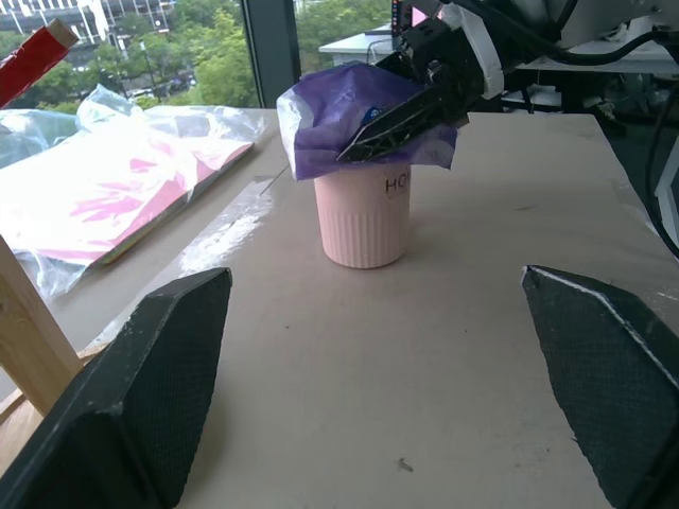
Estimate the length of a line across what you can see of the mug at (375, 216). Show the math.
Real size ≈ 7.1 cm
Edge pixels: (320, 223), (408, 212)
Apparent size = sqrt((408 - 320)^2 + (223 - 212)^2) = 89 px
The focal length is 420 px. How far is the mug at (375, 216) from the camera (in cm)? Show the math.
Depth = focal length * real size / apparent size = 420 * 7.1 / 89 = 33.5 cm
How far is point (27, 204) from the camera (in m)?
0.432
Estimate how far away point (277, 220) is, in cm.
42.7
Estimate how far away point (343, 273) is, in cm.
34.6
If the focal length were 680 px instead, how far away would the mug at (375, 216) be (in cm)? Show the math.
Depth = focal length * real size / apparent size = 680 * 7.1 / 89 = 54.2 cm
